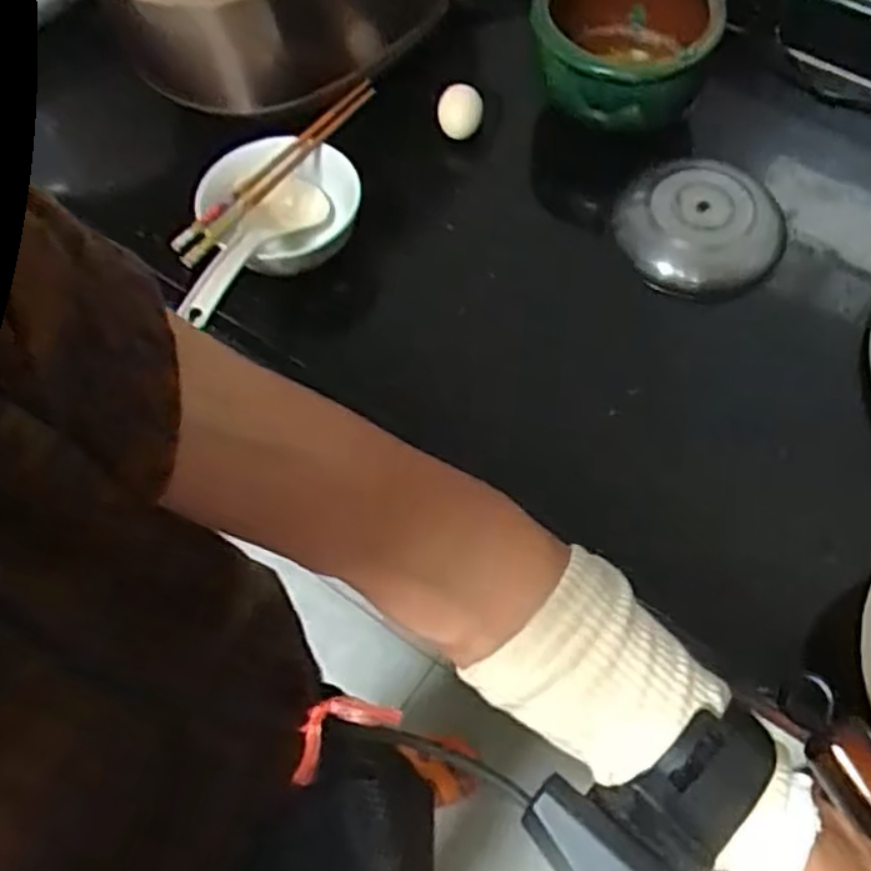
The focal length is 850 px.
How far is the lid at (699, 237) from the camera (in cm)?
72.3
